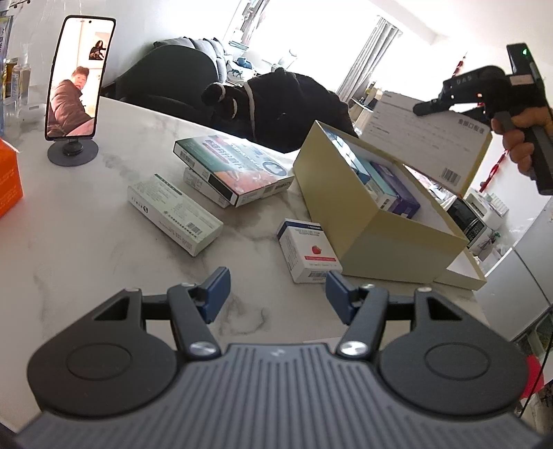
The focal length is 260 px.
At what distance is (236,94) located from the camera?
0.898 meters

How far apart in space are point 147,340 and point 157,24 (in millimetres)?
1429

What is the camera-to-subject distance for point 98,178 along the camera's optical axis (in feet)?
0.905

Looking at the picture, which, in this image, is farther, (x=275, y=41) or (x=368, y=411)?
(x=275, y=41)

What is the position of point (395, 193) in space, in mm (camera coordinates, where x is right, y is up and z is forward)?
(233, 39, 469)

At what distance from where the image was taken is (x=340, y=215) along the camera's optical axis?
336mm

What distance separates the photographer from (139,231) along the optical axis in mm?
252

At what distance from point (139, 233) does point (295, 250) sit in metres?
0.180

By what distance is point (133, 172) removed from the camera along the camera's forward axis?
0.316 m

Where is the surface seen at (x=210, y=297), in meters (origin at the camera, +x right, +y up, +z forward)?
(-0.029, -0.036, 0.104)

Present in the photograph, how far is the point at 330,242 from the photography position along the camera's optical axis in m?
0.347

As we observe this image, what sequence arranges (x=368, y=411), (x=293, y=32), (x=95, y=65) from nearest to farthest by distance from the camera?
(x=368, y=411), (x=95, y=65), (x=293, y=32)

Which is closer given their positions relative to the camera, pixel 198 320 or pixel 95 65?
pixel 198 320

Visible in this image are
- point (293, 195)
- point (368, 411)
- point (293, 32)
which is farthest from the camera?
point (293, 32)

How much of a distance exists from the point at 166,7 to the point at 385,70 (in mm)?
4282

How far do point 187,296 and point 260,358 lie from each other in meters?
0.046

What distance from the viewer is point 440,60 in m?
2.699

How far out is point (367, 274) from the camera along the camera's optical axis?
0.347 m

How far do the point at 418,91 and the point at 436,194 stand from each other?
1833 mm

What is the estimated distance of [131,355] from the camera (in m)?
0.052

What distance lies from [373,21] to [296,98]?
4171 mm

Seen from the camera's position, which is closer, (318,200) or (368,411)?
(368,411)

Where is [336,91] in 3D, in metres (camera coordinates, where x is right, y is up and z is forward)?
(1.109, 2.298, 4.394)
